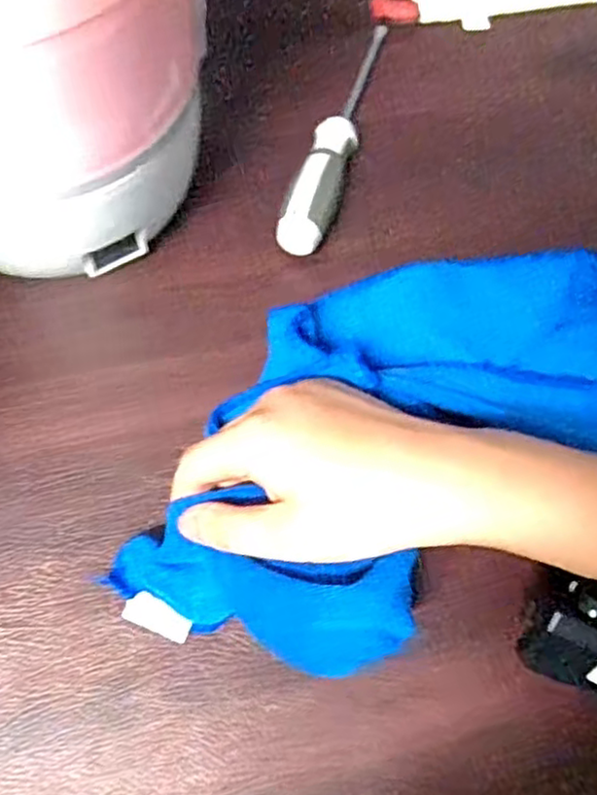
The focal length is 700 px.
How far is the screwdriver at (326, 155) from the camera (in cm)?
40.7
